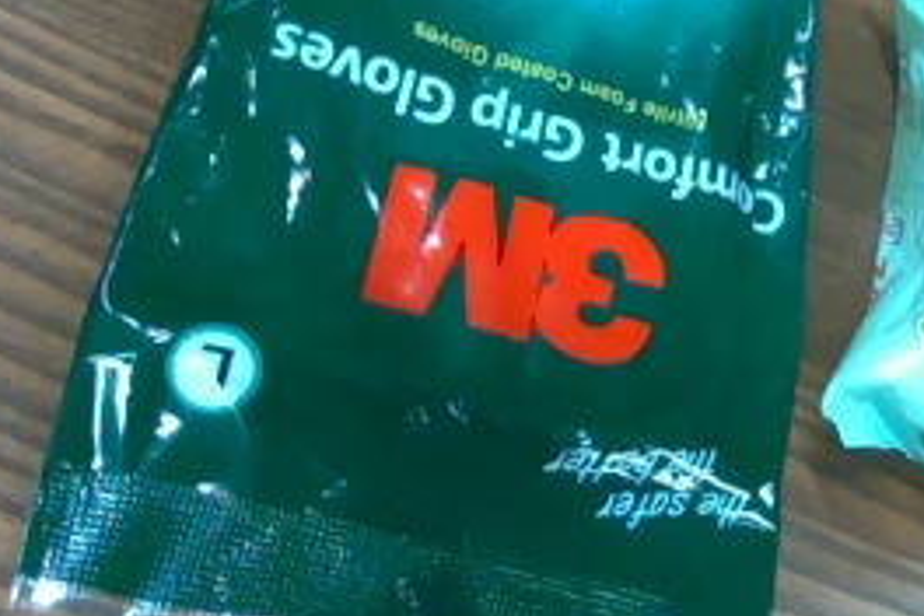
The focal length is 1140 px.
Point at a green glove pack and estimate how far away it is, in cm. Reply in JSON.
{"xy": [418, 453], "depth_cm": 21.0}
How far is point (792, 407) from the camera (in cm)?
23.7
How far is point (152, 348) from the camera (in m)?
0.20
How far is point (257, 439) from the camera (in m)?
0.20
